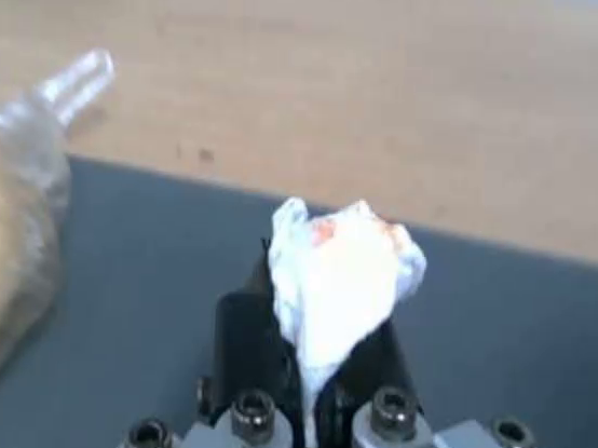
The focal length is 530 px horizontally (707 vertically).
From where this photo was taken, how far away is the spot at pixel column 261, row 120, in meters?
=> 0.280 m.
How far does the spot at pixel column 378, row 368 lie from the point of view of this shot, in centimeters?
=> 10.8 cm.
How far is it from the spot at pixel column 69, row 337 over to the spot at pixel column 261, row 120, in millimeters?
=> 140 mm.
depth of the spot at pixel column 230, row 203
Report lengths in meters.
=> 0.232 m.
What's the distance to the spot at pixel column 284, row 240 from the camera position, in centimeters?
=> 12.8 cm.
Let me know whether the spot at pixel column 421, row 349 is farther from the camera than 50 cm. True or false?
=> False.
